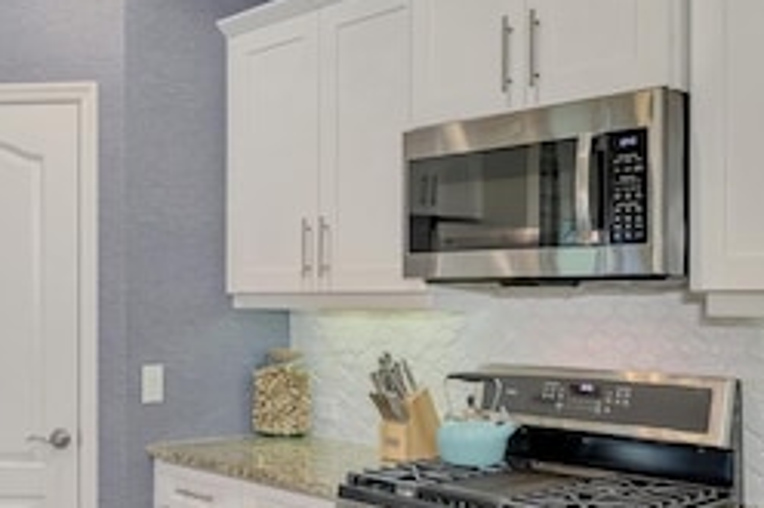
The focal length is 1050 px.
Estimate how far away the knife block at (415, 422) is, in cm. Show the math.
Edges: (421, 389), (420, 460)
Physical span ≈ 21.0 cm
Apparent span = √((421 − 420)² + (460 − 389)²) = 71 px
Distance from the camera = focal length × physical span ÷ apparent span = 1050 × 21.0 ÷ 71 = 310.6 cm
